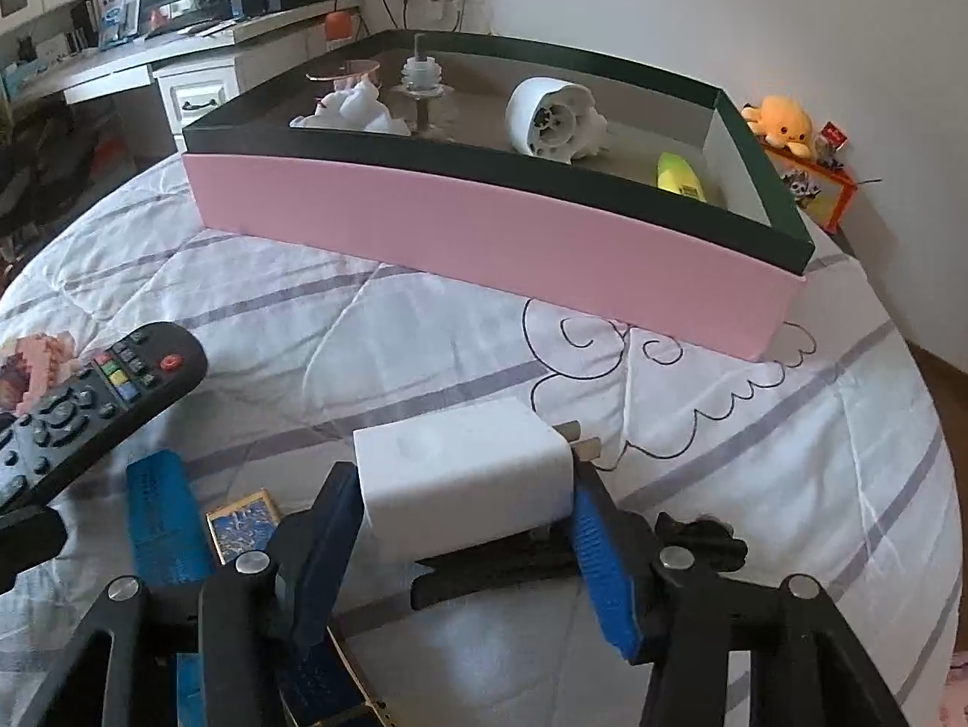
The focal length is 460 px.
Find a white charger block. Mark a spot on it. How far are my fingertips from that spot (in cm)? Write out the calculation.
Where the fingertips would meet: pixel (462, 485), depth ≈ 12.9 cm
White charger block: pixel (458, 478), depth ≈ 9.7 cm
Ahead = object depth − fingertip depth = 9.7 − 12.9 = -3.2 cm
Right of the fingertips ≈ -0.1 cm
Down from the fingertips ≈ -1.1 cm
Distance = √(ahead² + right² + down²) = √((-3.2)² + (-0.1)² + (-1.1)²) = 3.4 cm
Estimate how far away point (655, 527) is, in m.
0.118
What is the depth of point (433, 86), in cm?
23.1
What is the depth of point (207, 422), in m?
0.138
